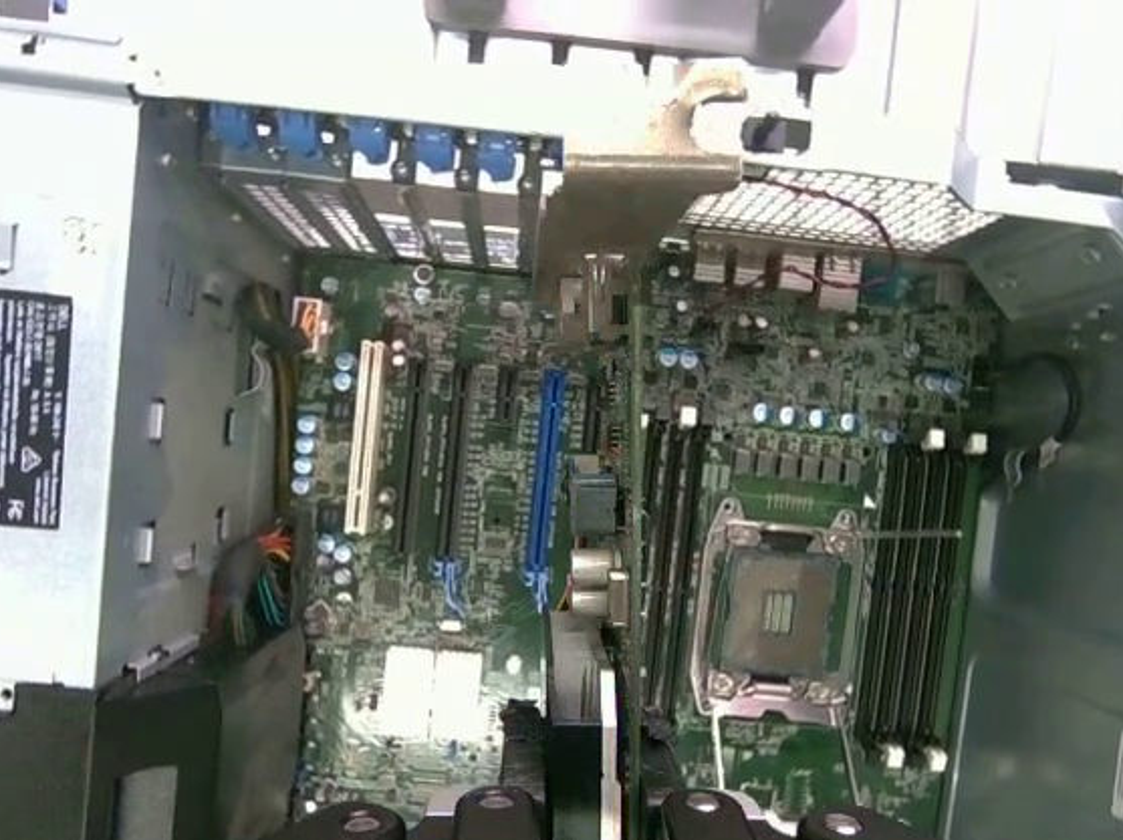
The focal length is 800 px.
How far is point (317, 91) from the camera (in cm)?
20.8
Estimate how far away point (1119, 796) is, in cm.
27.1
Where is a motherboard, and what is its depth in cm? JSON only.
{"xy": [757, 454], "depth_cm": 36.5}
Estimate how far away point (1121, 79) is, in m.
0.386
